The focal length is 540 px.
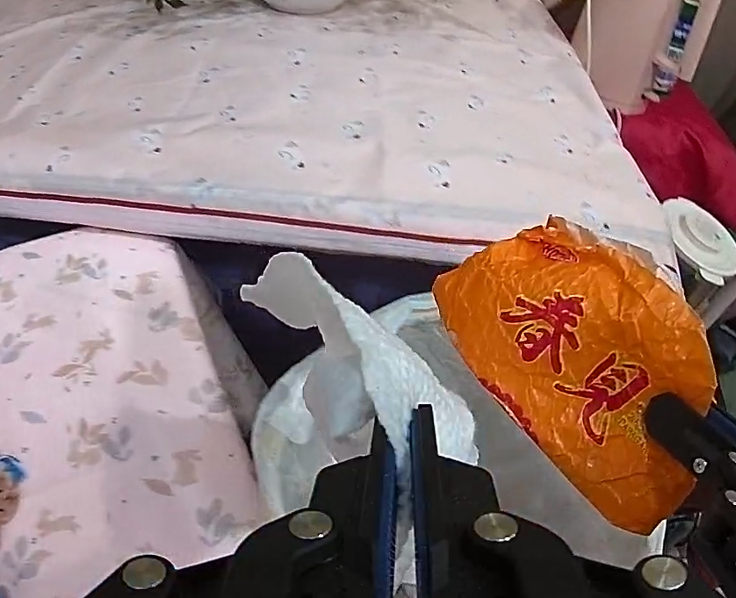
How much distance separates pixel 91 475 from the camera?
0.282m

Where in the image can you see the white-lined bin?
(305, 464)

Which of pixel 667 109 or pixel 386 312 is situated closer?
pixel 386 312

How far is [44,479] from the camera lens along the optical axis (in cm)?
27.4

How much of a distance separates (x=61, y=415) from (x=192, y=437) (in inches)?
3.67

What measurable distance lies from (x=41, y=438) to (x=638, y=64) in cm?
81.2

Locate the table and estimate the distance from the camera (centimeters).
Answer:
(68,342), 33.9 centimeters

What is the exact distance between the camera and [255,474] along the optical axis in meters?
0.307

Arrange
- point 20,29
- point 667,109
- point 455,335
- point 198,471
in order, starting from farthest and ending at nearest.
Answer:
point 667,109
point 20,29
point 198,471
point 455,335

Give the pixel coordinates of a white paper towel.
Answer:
(379, 363)

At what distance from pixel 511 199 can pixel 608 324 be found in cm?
25.8

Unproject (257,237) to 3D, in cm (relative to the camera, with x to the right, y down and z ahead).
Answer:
(-8.5, -4.7, 40.8)

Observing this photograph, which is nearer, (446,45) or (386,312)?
(386,312)

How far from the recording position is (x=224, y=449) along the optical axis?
12.15 inches

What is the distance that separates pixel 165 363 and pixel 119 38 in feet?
1.534

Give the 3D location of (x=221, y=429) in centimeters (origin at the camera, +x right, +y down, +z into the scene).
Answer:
(-9.0, 8.0, 31.8)

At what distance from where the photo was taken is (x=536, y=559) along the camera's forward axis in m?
0.071

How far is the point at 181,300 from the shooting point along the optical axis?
38.1 centimetres

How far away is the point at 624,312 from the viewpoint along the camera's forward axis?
0.186 meters

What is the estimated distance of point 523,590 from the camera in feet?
0.213
